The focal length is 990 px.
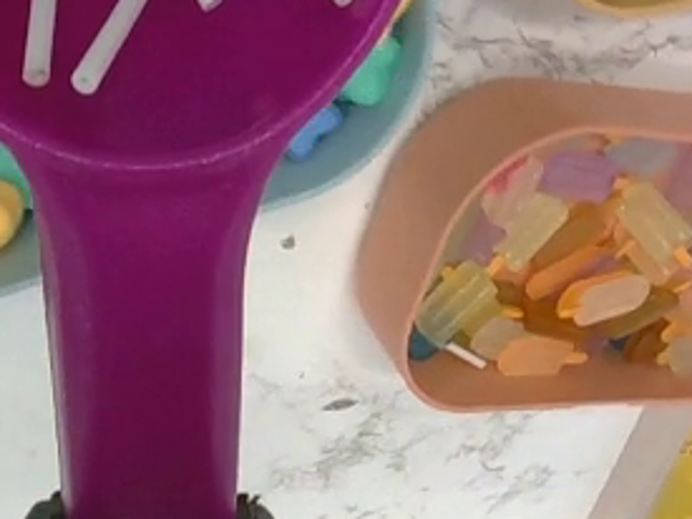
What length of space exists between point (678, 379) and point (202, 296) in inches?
12.43

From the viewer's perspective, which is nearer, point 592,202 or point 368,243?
point 368,243

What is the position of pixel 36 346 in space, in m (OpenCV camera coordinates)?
(-0.098, 0.027, 0.303)

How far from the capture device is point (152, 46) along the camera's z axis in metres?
0.10

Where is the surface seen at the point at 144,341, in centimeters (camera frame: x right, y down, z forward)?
(-2.3, 0.9, 10.9)

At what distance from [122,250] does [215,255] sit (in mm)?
10

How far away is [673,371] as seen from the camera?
0.39 m

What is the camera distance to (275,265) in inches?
12.82

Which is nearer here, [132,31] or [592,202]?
[132,31]

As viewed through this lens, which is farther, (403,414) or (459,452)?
(459,452)

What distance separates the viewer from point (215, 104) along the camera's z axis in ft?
0.33

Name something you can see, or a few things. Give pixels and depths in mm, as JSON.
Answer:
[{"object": "purple scoop", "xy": [134, 165], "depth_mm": 97}]

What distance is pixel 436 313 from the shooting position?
0.33 metres

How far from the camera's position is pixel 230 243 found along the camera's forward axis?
10.8 centimetres

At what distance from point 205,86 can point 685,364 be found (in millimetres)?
328

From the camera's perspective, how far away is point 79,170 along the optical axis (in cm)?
9.6

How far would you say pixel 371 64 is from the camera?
256 millimetres

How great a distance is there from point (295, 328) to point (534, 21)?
121 millimetres
